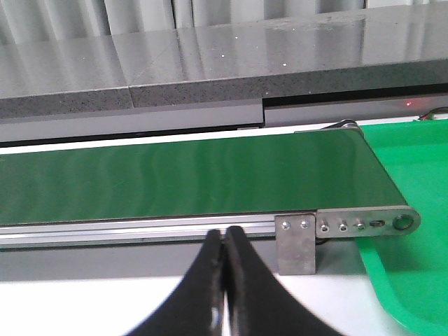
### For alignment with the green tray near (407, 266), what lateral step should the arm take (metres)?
right: 0.16m

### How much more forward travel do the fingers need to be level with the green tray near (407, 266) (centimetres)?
16cm

